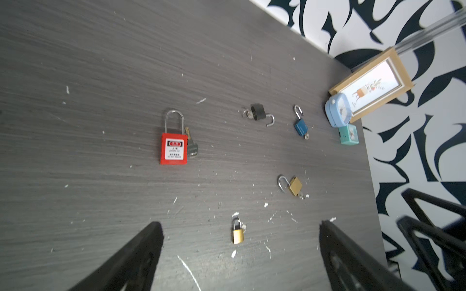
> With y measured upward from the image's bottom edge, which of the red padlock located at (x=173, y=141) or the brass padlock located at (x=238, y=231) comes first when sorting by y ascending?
the brass padlock
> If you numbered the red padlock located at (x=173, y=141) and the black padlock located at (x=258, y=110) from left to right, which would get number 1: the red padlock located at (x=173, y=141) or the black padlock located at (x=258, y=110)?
the red padlock
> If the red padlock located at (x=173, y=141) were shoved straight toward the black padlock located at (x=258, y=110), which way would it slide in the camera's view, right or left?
right
